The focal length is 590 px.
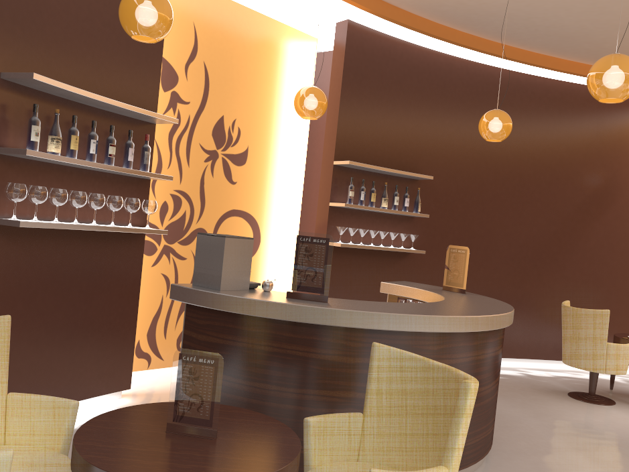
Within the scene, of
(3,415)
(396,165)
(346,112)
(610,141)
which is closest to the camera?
(3,415)

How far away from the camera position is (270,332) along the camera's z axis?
3.47 m

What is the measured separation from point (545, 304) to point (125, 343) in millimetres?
5563

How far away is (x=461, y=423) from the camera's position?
2.28 m

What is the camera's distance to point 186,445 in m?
2.24

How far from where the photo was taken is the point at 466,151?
292 inches

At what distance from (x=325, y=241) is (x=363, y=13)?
369 cm

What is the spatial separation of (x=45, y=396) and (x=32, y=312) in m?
1.46

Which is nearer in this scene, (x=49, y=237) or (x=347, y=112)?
(x=49, y=237)

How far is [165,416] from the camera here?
99.8 inches

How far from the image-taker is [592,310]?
240 inches

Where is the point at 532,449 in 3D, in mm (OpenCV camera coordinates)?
(1696, 1662, 4608)

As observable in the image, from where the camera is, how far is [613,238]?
8.05 m

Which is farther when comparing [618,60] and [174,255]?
[174,255]

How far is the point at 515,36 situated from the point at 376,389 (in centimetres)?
550

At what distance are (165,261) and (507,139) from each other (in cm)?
457

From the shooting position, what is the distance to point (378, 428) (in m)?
2.83

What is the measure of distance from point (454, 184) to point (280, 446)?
5.56 m

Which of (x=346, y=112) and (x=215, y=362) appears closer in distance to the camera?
(x=215, y=362)

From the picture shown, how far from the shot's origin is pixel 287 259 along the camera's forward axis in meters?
7.07

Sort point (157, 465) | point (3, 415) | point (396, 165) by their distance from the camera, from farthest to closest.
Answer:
point (396, 165) → point (3, 415) → point (157, 465)

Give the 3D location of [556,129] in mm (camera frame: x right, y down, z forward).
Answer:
(3197, -1409, 7826)

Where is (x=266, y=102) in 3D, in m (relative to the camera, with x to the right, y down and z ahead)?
(-0.53, -1.48, 6.63)
